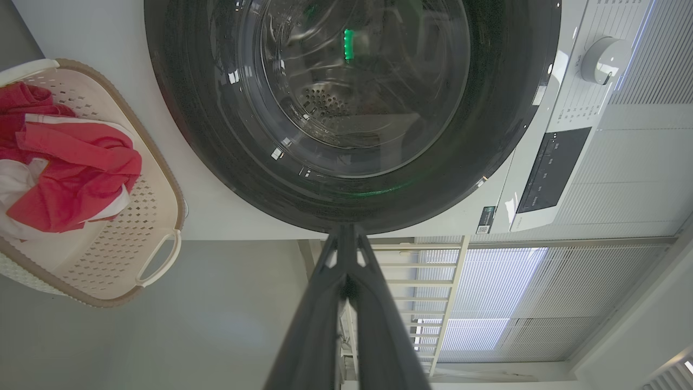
**If you stretched a string from the spot at <87, 119> straight to the spot at <85, 346>, how long would it be? Use centimetres. No need to be exact. Just the number.**
37

**Give me the depth of the spot at <554, 132>. Use centimetres. No need to be exact. Just the number.**
39

**Depth-wise, the spot at <87, 119> or the spot at <57, 161>: which comes first?**
spot at <57, 161>

